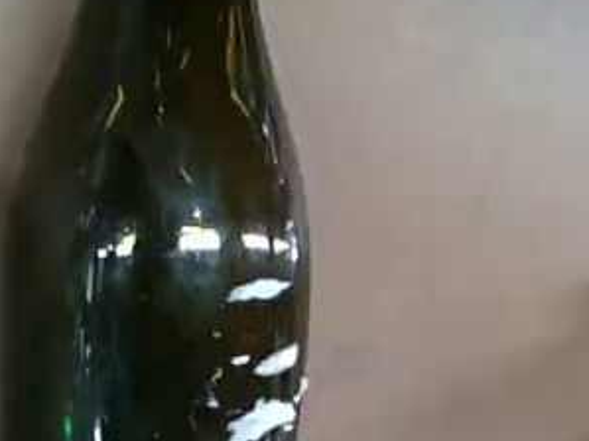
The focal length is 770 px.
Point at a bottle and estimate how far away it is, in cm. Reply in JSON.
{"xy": [158, 266], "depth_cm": 17.9}
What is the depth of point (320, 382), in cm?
32.3
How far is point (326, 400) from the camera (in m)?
0.328
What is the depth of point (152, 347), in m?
0.181
